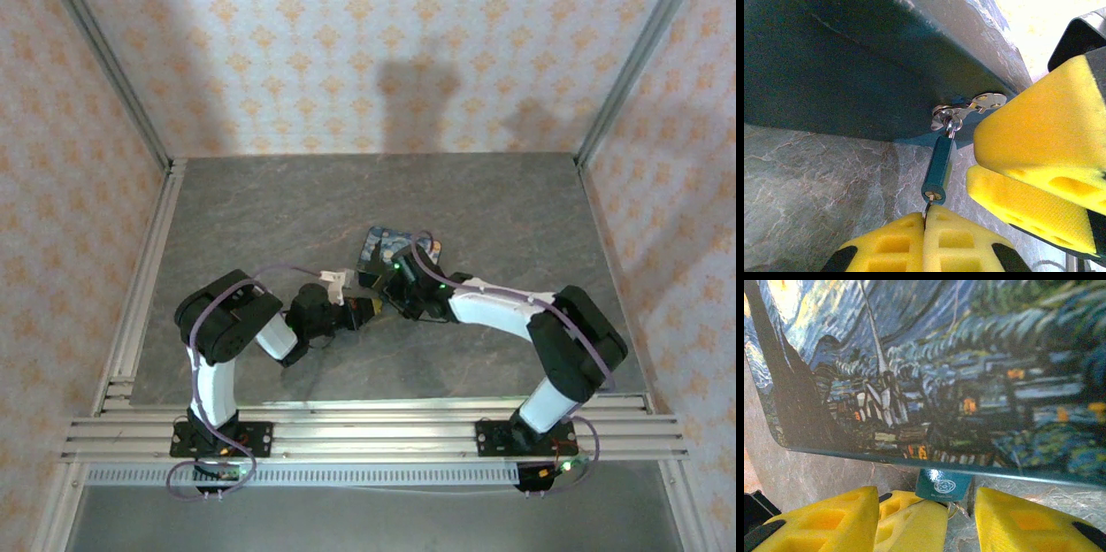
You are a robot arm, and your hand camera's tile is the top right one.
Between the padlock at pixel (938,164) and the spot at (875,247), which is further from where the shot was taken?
Looks like the padlock at pixel (938,164).
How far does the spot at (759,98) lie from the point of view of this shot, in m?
Around 0.070 m.
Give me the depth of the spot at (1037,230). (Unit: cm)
10.8 cm or so.
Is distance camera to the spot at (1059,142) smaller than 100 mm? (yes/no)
Yes.
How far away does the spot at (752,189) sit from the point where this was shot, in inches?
Close to 3.0 in.
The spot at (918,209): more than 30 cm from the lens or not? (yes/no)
No.
